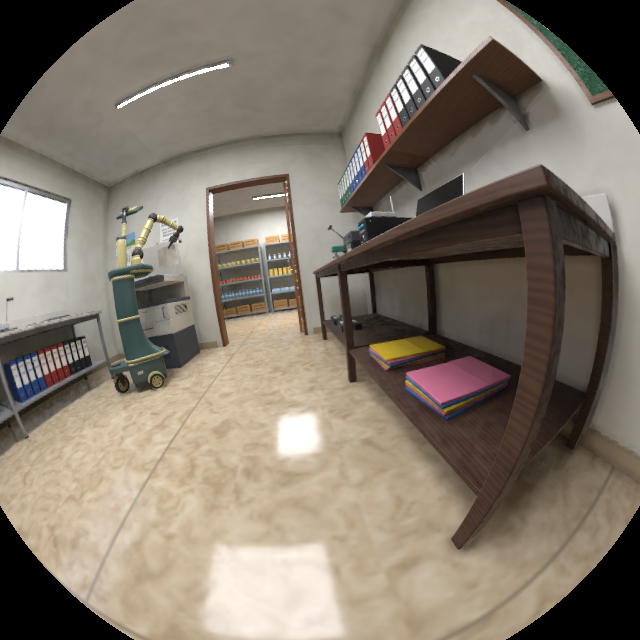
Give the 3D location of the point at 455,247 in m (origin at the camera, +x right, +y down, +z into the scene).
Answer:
(0.515, -0.275, 0.709)

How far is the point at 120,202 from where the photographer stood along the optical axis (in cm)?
206.3

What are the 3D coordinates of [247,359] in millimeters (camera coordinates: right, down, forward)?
(-696, 379, 2043)

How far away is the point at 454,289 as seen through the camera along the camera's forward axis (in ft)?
3.783

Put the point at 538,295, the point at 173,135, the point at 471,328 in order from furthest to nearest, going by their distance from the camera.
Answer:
the point at 173,135 > the point at 471,328 > the point at 538,295

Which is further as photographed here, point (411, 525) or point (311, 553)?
point (411, 525)

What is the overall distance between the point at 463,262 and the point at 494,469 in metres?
1.102

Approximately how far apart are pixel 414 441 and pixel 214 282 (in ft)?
8.523

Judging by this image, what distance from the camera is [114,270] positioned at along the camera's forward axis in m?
1.189

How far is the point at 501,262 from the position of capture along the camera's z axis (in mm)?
762

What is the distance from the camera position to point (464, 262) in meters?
1.023

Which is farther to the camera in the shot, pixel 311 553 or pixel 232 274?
pixel 232 274

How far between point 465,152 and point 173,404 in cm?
228.0

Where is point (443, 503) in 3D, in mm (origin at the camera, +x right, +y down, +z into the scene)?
(358, 532, 419)

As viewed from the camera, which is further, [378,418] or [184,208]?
[184,208]

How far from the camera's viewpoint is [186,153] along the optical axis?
2124 mm

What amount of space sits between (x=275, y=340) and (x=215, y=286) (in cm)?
100.4

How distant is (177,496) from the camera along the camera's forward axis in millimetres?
495

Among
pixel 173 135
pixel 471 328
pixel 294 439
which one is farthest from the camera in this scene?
pixel 173 135

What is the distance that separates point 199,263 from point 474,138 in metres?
2.892

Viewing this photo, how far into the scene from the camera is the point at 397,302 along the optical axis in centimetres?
195.7

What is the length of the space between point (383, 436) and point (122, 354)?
363.2 cm

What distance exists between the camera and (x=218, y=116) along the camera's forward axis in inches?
63.56
